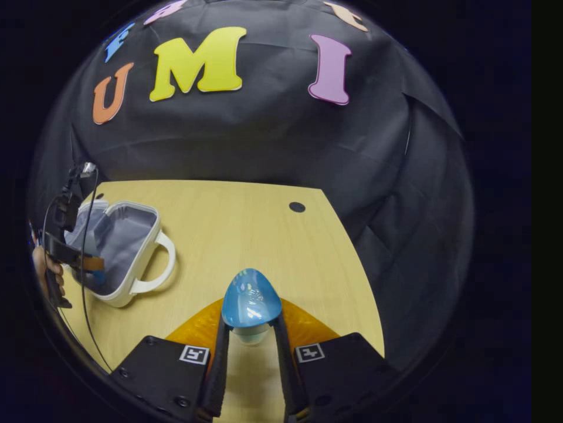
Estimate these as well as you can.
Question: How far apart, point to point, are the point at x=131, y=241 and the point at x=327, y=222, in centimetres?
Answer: 55.7

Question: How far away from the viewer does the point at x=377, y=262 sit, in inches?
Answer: 35.6

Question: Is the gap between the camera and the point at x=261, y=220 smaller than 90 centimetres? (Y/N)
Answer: Y

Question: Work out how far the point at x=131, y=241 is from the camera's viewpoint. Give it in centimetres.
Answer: 34.1

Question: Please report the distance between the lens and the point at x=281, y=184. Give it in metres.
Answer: 0.699

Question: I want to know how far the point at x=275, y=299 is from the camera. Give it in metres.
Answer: 0.105

